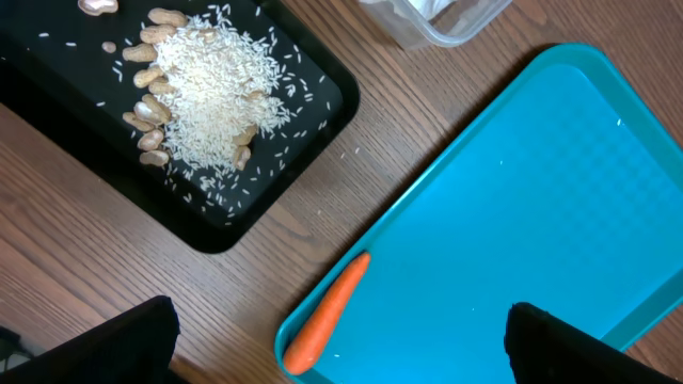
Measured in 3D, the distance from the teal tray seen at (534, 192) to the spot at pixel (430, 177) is 4.2 inches.
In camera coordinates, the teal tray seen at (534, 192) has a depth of 13.1 inches.
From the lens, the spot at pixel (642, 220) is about 13.8 inches away.
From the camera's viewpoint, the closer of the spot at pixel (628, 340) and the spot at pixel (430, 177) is the spot at pixel (430, 177).
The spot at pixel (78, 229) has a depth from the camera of 12.1 inches.
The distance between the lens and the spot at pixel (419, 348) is 14.4 inches.
